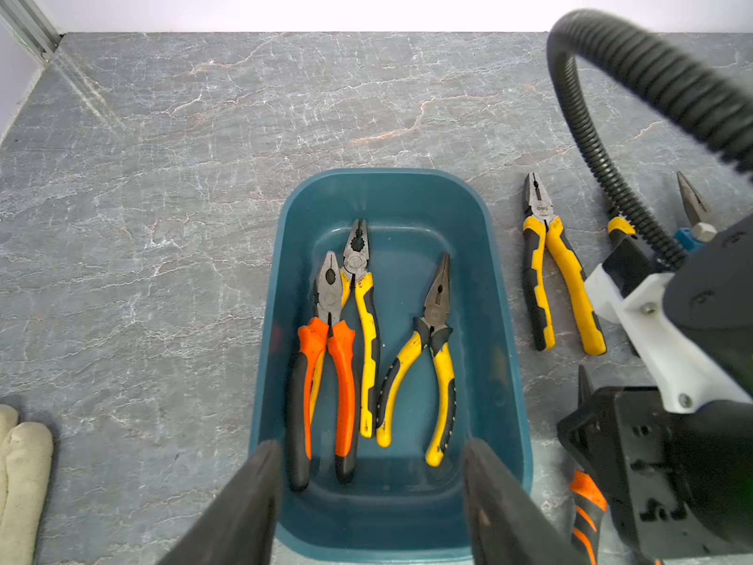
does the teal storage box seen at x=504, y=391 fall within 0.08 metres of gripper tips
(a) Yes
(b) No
(b) No

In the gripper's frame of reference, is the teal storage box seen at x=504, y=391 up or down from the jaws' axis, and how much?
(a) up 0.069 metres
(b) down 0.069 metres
(b) down 0.069 metres

